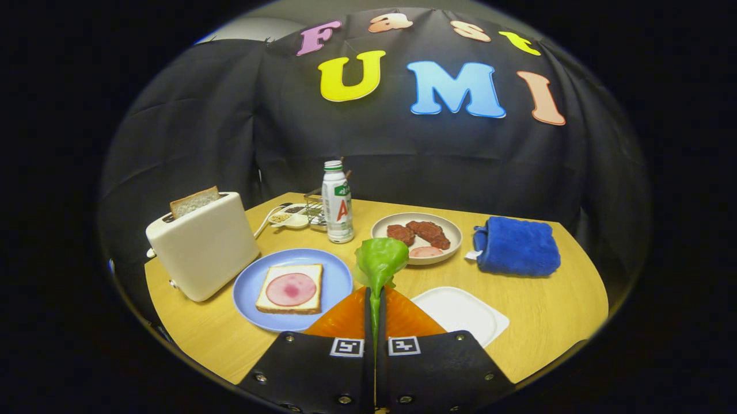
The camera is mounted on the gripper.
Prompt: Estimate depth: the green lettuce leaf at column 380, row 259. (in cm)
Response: Close to 14.7 centimeters.

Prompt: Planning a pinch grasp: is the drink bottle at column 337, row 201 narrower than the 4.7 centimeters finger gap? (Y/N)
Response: N.

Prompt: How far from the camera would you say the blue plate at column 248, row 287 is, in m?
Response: The blue plate at column 248, row 287 sits about 0.247 meters away.

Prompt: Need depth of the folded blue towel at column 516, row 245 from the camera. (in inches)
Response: That's 10.5 inches.

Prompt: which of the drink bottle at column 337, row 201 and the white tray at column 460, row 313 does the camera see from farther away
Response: The drink bottle, I'd say.

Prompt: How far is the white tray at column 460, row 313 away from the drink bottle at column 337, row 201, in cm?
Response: Roughly 32.9 centimeters in a straight line.

